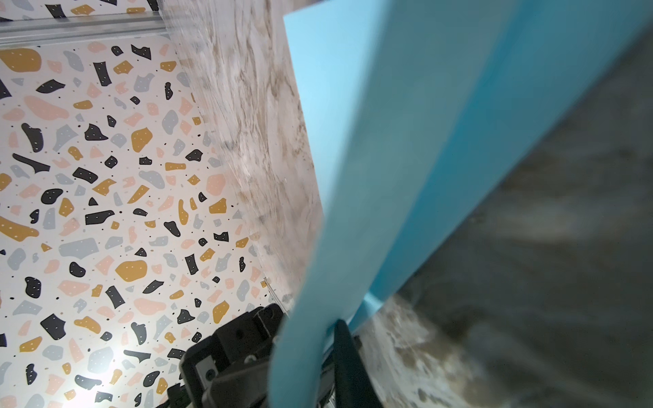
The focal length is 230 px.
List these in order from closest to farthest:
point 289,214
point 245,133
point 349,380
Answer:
point 349,380 → point 289,214 → point 245,133

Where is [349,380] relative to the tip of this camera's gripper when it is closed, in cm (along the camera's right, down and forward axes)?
(0.9, -0.4, -3.0)

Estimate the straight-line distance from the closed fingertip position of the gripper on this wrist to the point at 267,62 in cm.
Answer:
12.8

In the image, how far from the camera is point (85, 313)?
566 mm

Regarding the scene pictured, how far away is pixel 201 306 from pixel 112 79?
607 millimetres

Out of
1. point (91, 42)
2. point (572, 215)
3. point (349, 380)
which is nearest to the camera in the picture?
point (572, 215)

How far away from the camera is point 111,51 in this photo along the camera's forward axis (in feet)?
1.87

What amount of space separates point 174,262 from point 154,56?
52.0 cm

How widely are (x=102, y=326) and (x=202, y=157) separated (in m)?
0.47

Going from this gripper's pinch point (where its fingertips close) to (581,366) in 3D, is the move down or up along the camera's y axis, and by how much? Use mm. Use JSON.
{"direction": "up", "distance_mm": 19}

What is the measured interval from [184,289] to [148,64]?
0.58m

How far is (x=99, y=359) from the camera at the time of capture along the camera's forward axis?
579mm

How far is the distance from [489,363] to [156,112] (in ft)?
2.57

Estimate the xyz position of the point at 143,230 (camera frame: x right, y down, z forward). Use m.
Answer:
(-0.475, 0.071, 0.610)

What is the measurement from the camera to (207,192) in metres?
0.67

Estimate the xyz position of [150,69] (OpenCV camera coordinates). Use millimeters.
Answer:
(-452, -327, 603)

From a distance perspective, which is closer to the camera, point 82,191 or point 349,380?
point 349,380

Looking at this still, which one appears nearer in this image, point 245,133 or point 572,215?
point 572,215

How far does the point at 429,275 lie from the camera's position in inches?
2.95

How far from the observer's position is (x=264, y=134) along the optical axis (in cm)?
17.6

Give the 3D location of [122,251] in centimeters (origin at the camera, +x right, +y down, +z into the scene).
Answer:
(-51.8, 12.0, 59.3)

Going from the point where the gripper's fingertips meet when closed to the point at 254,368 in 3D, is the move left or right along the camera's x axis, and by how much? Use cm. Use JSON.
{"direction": "left", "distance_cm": 3.3}

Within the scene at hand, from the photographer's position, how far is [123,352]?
0.60 meters

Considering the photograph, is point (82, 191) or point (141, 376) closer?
point (82, 191)

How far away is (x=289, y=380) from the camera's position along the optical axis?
0.211ft

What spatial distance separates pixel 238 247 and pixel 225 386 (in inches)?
24.45

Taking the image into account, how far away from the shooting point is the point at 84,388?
1.862 feet
